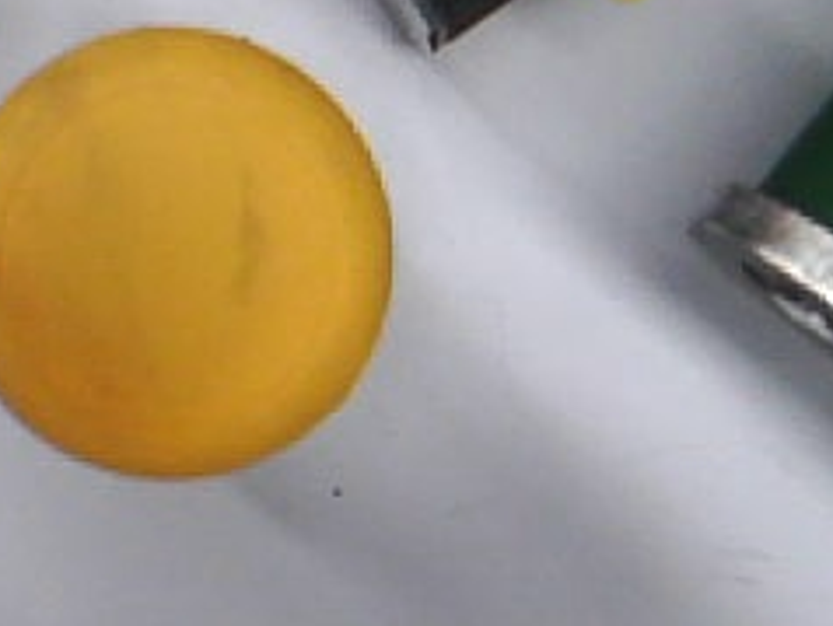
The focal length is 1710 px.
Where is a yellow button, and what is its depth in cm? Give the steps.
Pixel: (173, 239)
Edges: (169, 29), (169, 473)
Size in pixels = 473 - 29 = 444 px
Real size: about 3.8 cm
Distance = focal length * real size / size in pixels = 1710 * 3.8 / 444 = 14.6 cm
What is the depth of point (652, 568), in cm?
22.4
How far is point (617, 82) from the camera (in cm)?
21.5
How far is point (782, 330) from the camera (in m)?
0.220
